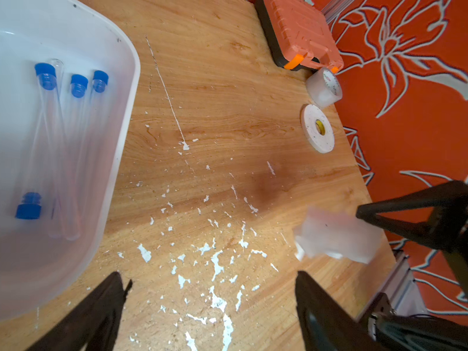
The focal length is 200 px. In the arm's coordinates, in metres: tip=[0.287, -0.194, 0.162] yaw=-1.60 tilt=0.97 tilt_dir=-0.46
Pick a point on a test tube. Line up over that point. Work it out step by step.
Test tube: at (62, 168)
Where the gripper would land: (140, 266)
Offset right in the image ≈ -0.089 m
Offset up in the image ≈ 0.085 m
Image right, in the arm's axes = (cos(yaw), sin(yaw)) = (cos(-1.60), sin(-1.60)) = (-0.029, -1.000)
Image up, in the arm's axes = (-sin(yaw), cos(yaw)) = (1.000, -0.029)
Move = offset right × image right + offset up × image up = -0.089 × (-0.029, -1.000) + 0.085 × (1.000, -0.029) = (0.088, 0.087) m
Target = tip + move = (0.287, -0.194) + (0.088, 0.087) = (0.375, -0.107) m
Length of the move = √(0.088² + 0.087²) = 0.124 m
Lined up already (within 0.02 m)? 0.124 ≥ 0.02, so no
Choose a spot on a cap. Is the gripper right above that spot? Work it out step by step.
Cap: at (79, 82)
Where the gripper would land: (140, 266)
Offset right in the image ≈ -0.093 m
Offset up in the image ≈ 0.184 m
Image right, in the arm's axes = (cos(yaw), sin(yaw)) = (cos(-1.60), sin(-1.60)) = (-0.029, -1.000)
Image up, in the arm's axes = (-sin(yaw), cos(yaw)) = (1.000, -0.029)
Move = offset right × image right + offset up × image up = -0.093 × (-0.029, -1.000) + 0.184 × (1.000, -0.029) = (0.187, 0.088) m
Target = tip + move = (0.287, -0.194) + (0.187, 0.088) = (0.474, -0.106) m
Length of the move = √(0.187² + 0.088²) = 0.207 m
Lined up (within 0.02 m)? 0.207 ≥ 0.02, so no
